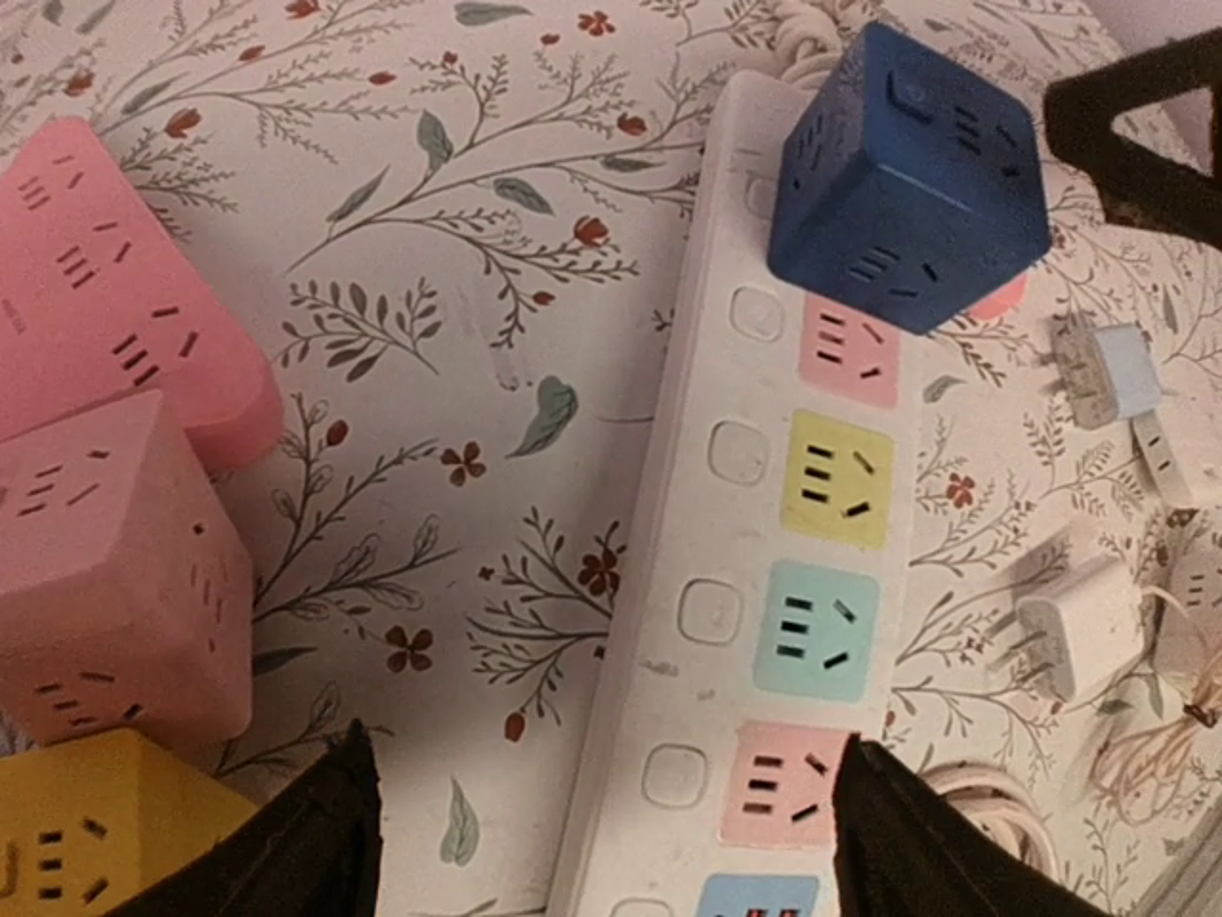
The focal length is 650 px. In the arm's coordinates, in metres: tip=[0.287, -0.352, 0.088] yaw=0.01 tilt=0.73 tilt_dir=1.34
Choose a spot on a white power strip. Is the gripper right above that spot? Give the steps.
White power strip: pixel (697, 612)
Spot straight below the gripper: (548, 712)
Gap right in the image ≈ 0.032 m
Gap up in the image ≈ 0.028 m
Image right, in the arm's axes = (cos(yaw), sin(yaw)) = (cos(0.01), sin(0.01)) = (1.000, 0.010)
Image up, in the arm's axes = (-sin(yaw), cos(yaw)) = (-0.010, 1.000)
Move = gap right × image right + gap up × image up = 0.032 × (1.000, 0.010) + 0.028 × (-0.010, 1.000) = (0.032, 0.028) m
Target = tip + move = (0.287, -0.352) + (0.032, 0.028) = (0.319, -0.324) m
Distance to move = √(0.032² + 0.028²) = 0.043 m
Lined up (within 0.02 m)? 0.043 ≥ 0.02, so no
